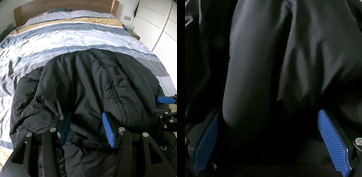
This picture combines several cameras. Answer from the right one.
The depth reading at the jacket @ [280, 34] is 10.6 centimeters.
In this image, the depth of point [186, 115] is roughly 10.6 centimeters.
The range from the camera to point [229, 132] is 10.2 centimeters.
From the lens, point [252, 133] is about 10.5 centimeters away.
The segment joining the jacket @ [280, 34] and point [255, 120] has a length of 6.1 centimeters.
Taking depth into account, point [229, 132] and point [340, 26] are 11.2 centimeters apart.
